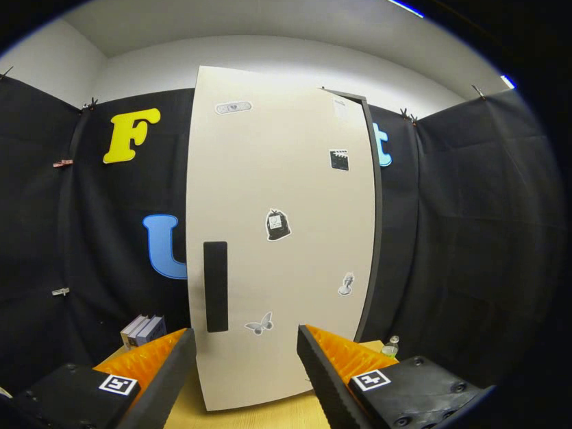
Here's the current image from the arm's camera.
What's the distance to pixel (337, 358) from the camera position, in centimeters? 9.6 cm.
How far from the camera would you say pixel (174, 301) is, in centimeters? 79.5 cm.
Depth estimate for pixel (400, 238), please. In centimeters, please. 109.4 cm.
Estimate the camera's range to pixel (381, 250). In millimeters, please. 1064 mm.
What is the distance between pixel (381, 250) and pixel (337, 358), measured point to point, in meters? 1.078 m.
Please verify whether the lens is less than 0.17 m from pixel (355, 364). Yep.
